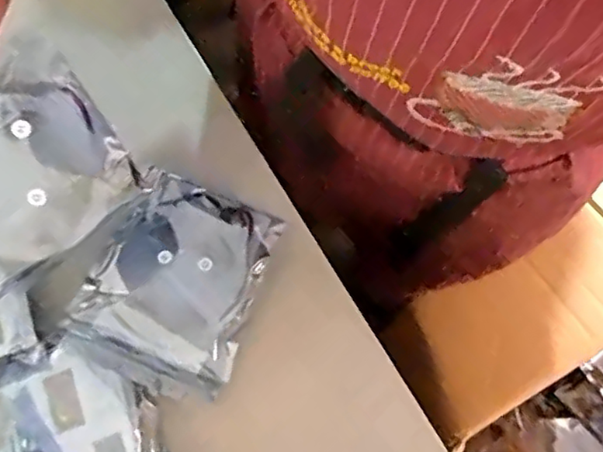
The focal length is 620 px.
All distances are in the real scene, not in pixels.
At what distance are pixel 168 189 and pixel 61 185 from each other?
0.112 m

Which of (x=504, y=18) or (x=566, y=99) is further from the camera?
(x=566, y=99)

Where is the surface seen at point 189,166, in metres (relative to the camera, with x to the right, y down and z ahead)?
(-0.091, -0.050, 0.509)

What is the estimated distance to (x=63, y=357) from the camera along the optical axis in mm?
457

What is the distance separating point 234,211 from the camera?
1.585 ft

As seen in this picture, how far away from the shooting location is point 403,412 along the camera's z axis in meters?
0.473

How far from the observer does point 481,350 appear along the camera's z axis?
65.7 centimetres

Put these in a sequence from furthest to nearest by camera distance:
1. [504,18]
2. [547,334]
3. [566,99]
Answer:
1. [547,334]
2. [566,99]
3. [504,18]

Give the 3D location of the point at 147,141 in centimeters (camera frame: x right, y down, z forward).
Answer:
(-12.3, -6.9, 50.2)

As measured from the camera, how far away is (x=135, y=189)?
1.267 ft

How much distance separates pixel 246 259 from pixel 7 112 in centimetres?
19.2

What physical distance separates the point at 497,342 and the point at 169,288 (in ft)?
1.201

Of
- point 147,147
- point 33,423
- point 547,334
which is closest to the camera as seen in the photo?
point 33,423

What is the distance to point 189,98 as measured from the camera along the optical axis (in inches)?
20.13

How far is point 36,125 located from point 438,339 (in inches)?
18.50

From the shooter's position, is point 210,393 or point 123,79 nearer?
point 210,393

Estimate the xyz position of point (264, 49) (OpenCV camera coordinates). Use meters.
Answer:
(-0.028, -0.137, 0.470)

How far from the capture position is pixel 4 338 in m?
0.460

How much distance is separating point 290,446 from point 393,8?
330mm

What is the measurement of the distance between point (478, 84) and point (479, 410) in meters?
0.436

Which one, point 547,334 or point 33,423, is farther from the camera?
point 547,334

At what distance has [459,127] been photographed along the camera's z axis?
1.066ft

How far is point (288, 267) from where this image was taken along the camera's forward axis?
478 millimetres
